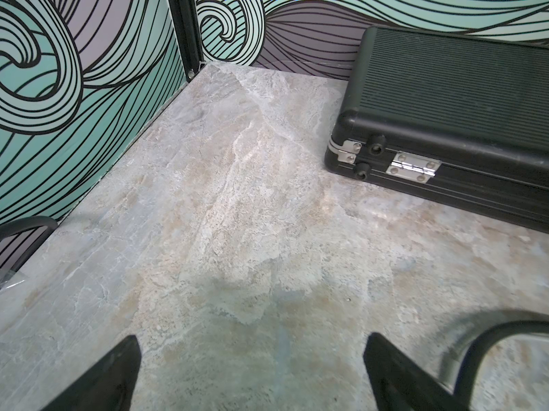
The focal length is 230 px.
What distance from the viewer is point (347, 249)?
20.2cm

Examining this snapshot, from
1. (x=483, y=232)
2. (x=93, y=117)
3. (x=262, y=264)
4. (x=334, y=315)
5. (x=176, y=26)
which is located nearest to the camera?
(x=334, y=315)

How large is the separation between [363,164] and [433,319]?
12.4cm

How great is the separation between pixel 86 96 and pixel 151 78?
0.11 m

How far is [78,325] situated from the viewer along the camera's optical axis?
0.15 metres

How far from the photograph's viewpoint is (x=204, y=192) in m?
0.23

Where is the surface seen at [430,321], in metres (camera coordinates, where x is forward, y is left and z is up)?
(0.172, -0.108, -0.077)

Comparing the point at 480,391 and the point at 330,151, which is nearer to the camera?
the point at 480,391

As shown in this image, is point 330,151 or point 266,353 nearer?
point 266,353

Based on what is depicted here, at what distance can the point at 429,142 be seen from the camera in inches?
7.54

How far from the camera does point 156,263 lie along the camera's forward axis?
18.4 centimetres

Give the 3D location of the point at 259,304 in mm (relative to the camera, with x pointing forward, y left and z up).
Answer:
(170, 12, -69)

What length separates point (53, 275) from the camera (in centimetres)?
17.4

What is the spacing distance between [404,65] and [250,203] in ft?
0.68

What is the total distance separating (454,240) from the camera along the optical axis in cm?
21.2

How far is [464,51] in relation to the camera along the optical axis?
276 mm

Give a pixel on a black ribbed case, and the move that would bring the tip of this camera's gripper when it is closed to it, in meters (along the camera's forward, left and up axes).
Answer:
(462,107), offset (0.119, -0.166, 0.130)

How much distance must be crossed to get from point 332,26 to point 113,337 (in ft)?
1.45
